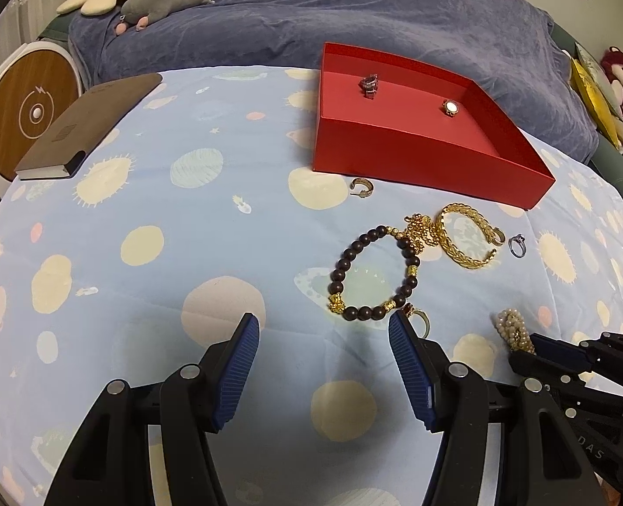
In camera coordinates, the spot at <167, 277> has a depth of 150 mm.
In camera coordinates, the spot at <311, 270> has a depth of 163 mm.
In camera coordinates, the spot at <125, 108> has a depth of 241 mm.
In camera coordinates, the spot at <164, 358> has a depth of 124 mm.
